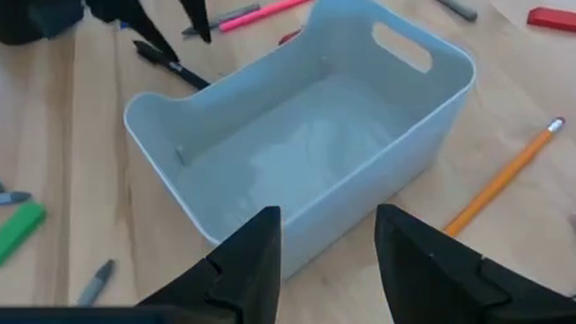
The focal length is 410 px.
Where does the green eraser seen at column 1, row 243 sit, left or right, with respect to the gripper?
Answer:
left
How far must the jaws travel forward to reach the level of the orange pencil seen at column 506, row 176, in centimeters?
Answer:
about 16.9 cm
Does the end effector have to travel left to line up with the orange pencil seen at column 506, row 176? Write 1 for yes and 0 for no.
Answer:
0
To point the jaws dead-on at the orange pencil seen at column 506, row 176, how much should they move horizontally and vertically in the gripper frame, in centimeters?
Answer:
right: 14.4 cm, then down: 6.3 cm
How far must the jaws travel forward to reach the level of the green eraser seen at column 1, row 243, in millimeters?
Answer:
about 157 mm
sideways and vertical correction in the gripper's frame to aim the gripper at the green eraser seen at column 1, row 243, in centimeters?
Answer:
left: 21.7 cm, then down: 11.2 cm
